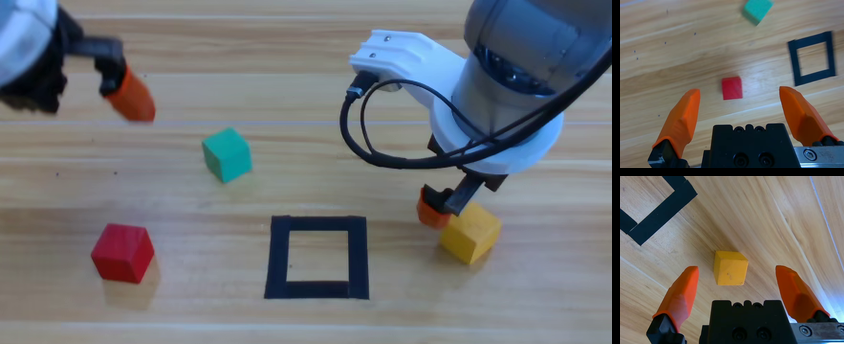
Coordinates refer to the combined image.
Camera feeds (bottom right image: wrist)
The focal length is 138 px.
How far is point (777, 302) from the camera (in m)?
0.08
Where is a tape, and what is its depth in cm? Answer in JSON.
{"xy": [658, 214], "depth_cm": 17.4}
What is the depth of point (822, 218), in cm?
24.8
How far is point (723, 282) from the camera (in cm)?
19.2
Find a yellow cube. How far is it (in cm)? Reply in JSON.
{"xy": [730, 267], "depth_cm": 18.7}
